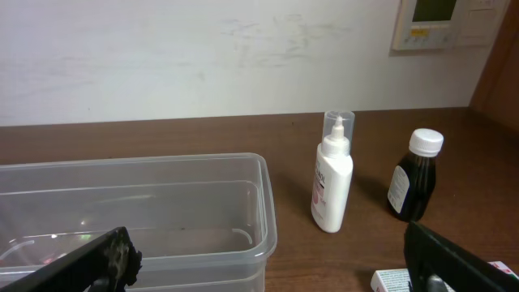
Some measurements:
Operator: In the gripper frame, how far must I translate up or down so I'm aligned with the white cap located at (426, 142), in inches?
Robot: down by 1.7 inches
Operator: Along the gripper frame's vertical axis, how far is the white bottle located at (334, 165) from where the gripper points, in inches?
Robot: down by 2.3 inches
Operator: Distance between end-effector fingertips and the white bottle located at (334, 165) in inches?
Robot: 7.6 inches
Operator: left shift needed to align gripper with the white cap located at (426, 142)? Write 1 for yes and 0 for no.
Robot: 0
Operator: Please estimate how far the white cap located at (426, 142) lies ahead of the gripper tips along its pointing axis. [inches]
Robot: 7.3 inches
